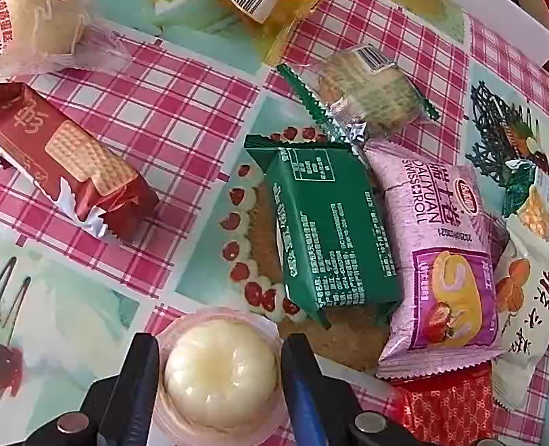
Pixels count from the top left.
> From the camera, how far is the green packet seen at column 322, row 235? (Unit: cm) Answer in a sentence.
Seen from the camera, the green packet seen at column 322, row 235 lies at a depth of 15.7 cm.
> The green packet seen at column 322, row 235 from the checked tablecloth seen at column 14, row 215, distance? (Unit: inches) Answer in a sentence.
In the real scene, the green packet seen at column 322, row 235 and the checked tablecloth seen at column 14, row 215 are separated by 5.0 in, point to point.
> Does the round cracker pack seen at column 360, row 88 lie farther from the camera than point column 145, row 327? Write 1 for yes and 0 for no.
1
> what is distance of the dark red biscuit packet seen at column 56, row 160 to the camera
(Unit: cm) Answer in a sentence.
Along the camera's viewing axis, the dark red biscuit packet seen at column 56, row 160 is 12.1 cm out.
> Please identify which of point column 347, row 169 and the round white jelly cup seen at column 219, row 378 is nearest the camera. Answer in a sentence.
Between point column 347, row 169 and the round white jelly cup seen at column 219, row 378, the one more in the foreground is the round white jelly cup seen at column 219, row 378.
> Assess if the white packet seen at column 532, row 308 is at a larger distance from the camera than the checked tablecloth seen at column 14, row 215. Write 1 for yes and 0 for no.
1
